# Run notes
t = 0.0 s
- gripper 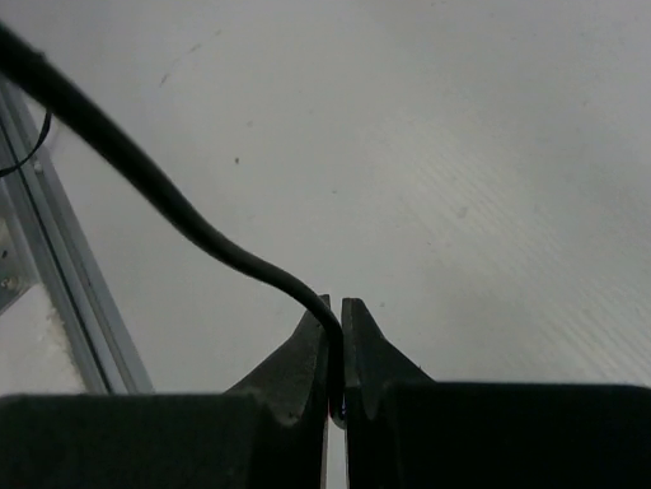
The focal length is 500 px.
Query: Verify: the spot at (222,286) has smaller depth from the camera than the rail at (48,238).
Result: yes
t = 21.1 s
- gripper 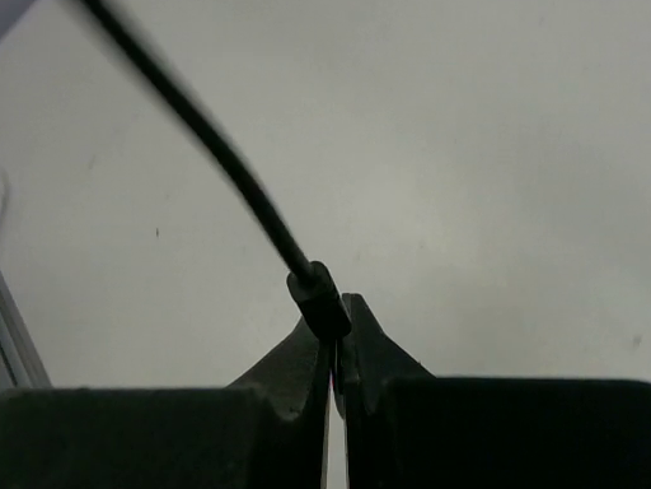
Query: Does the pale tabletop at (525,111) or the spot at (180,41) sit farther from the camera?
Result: spot at (180,41)
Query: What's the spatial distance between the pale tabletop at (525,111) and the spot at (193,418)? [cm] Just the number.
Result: 28.0
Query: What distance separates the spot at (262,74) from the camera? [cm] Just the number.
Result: 36.4
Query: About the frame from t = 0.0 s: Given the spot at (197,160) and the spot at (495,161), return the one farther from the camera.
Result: spot at (197,160)
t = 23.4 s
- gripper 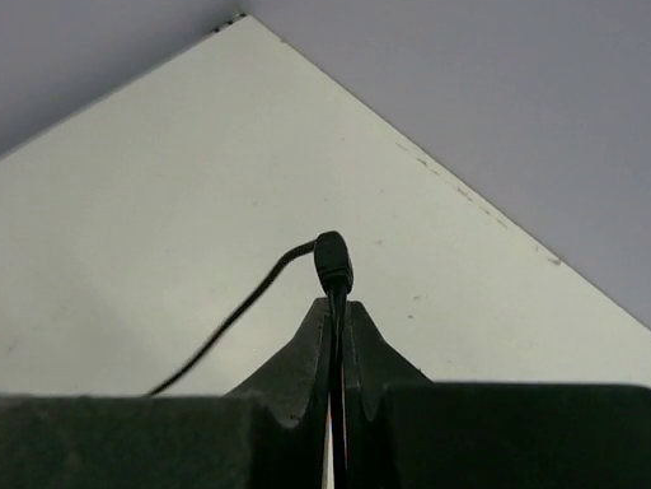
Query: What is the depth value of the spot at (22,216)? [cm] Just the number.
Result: 67.7
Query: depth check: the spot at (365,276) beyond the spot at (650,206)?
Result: yes
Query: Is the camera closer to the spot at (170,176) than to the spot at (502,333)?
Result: no
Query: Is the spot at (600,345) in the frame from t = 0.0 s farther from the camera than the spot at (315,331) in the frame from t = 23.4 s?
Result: yes
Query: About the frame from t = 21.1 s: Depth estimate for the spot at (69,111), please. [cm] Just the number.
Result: 44.6
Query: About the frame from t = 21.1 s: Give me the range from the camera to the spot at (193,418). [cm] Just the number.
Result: 3.4
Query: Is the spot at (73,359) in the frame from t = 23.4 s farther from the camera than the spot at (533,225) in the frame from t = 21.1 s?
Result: yes
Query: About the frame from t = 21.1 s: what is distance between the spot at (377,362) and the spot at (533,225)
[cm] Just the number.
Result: 18.6
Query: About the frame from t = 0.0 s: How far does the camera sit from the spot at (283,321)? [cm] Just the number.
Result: 28.9
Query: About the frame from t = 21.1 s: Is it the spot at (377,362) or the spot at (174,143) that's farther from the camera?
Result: spot at (174,143)
